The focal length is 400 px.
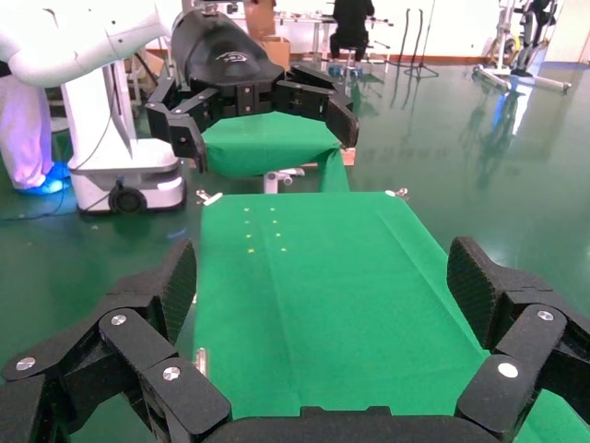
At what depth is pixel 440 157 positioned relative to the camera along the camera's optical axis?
267.8cm

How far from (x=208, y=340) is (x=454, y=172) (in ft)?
7.269

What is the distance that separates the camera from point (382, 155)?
2.702 m

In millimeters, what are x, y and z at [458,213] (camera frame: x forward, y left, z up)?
(2098, -858, 41)

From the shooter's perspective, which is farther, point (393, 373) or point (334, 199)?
point (334, 199)

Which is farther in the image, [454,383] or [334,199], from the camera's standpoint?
[334,199]

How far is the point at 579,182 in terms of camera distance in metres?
2.388

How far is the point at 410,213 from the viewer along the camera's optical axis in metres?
1.021

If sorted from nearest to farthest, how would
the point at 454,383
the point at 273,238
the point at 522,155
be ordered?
the point at 454,383, the point at 273,238, the point at 522,155

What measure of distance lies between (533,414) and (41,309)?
1475 mm

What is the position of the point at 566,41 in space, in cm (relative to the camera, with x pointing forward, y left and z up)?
(475.2, -324.0, 215.2)

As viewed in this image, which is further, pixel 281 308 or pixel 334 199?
pixel 334 199

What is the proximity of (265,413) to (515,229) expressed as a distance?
1826mm

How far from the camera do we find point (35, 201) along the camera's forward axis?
2.013 meters

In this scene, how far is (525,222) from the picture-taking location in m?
2.028

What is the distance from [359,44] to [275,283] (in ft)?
12.128

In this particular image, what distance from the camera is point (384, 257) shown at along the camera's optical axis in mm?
870

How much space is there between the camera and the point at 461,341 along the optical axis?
26.50 inches

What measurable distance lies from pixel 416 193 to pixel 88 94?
1695 millimetres

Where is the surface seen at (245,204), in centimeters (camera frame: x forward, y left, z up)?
(107.0, 13.0, 4.5)

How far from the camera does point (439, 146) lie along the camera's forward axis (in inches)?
111.59

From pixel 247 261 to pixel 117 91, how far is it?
1.224m

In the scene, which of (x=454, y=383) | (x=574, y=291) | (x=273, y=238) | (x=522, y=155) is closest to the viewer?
(x=454, y=383)
